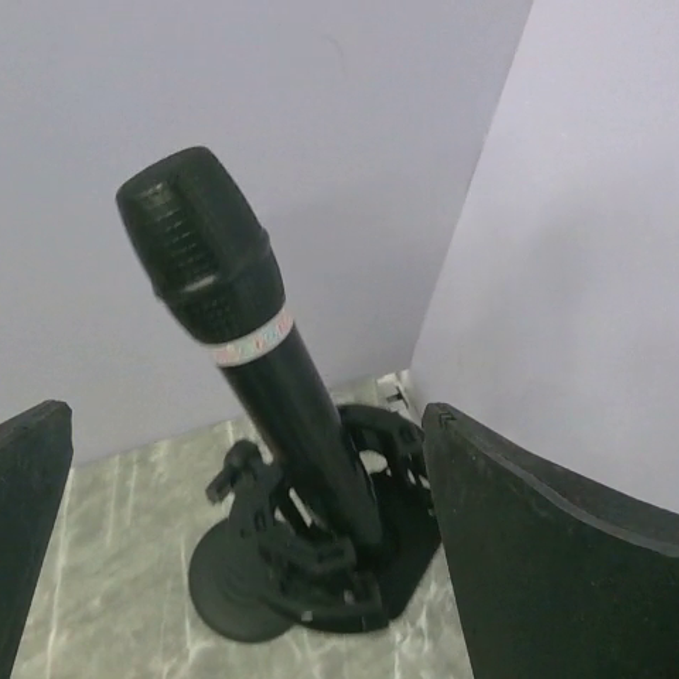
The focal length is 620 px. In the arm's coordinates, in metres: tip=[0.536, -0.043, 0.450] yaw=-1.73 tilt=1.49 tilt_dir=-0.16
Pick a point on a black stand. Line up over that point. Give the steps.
Black stand: pixel (283, 576)
Spot straight below the gripper: (263, 569)
Gap right in the image ≈ 0.008 m
Gap up in the image ≈ -0.004 m
Image right, in the arm's axes = (cos(yaw), sin(yaw)) = (cos(-1.73), sin(-1.73)) = (-0.159, -0.987)
Image up, in the arm's axes = (-sin(yaw), cos(yaw)) = (0.987, -0.159)
Move = gap right × image right + gap up × image up = 0.008 × (-0.159, -0.987) + (-0.004) × (0.987, -0.159) = (-0.005, -0.007) m
Goal = tip + move = (0.536, -0.043) + (-0.005, -0.007) = (0.531, -0.050) m
Distance to move = √((-0.005)² + (-0.007)²) = 0.009 m
Lined up already (within 0.02 m)? 0.009 < 0.02, so yes
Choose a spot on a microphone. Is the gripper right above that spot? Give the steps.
Microphone: pixel (195, 232)
Spot straight below the gripper: (263, 569)
Gap right in the image ≈ -0.018 m
Gap up in the image ≈ 0.071 m
Image right, in the arm's axes = (cos(yaw), sin(yaw)) = (cos(-1.73), sin(-1.73)) = (-0.159, -0.987)
Image up, in the arm's axes = (-sin(yaw), cos(yaw)) = (0.987, -0.159)
Move = gap right × image right + gap up × image up = -0.018 × (-0.159, -0.987) + 0.071 × (0.987, -0.159) = (0.073, 0.006) m
Goal = tip + move = (0.536, -0.043) + (0.073, 0.006) = (0.609, -0.037) m
Distance to move = √(0.073² + 0.006²) = 0.073 m
Lined up (within 0.02 m)? 0.073 ≥ 0.02, so no
